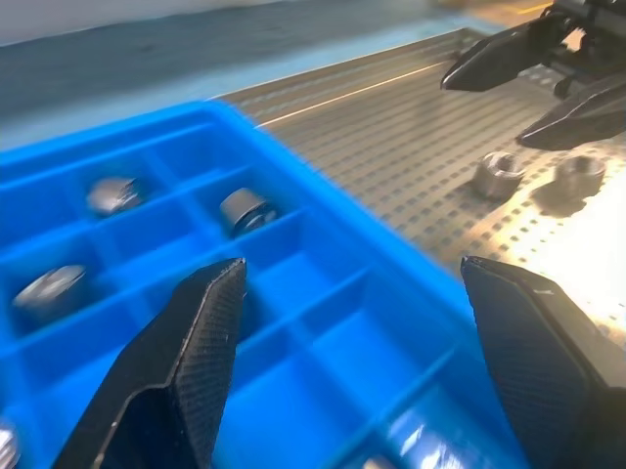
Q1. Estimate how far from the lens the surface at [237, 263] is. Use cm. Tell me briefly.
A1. Estimated at 9.9 cm.

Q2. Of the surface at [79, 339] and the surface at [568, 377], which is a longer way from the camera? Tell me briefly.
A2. The surface at [79, 339], by depth.

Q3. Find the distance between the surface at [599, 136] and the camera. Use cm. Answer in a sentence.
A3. I'd estimate 16.5 cm.

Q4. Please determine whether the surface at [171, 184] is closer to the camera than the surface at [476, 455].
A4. No

